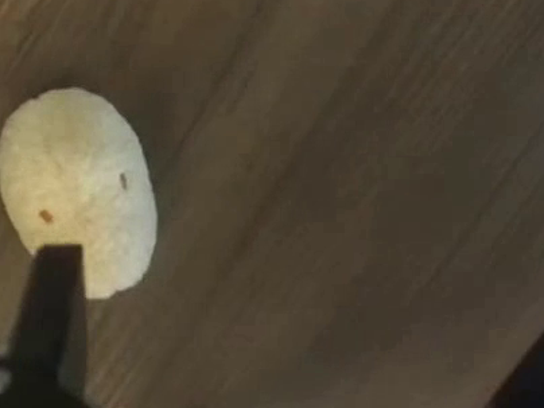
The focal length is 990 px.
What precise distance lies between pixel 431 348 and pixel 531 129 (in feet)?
0.257

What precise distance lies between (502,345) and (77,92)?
0.169 meters

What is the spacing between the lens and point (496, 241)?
30.8 centimetres

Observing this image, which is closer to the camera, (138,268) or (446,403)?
(138,268)

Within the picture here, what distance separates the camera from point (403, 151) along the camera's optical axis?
284mm

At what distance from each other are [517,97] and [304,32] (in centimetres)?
6.7

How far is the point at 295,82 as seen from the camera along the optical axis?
0.265 m

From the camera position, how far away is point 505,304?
32.2 cm

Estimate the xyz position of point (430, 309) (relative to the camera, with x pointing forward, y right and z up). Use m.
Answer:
(0.314, 0.049, -0.033)

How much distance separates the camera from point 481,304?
1.046ft

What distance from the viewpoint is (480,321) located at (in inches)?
12.68

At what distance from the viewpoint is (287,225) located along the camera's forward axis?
28.6cm

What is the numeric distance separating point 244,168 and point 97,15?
6.1cm

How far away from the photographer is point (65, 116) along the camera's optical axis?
0.750 feet

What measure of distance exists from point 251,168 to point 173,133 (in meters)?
0.025

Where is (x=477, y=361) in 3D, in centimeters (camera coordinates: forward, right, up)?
(33.0, 6.6, -5.1)

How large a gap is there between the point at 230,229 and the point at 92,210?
6.4 cm

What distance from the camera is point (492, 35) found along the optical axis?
0.273 m

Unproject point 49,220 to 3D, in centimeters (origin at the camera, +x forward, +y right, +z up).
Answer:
(22.6, -5.2, -0.4)
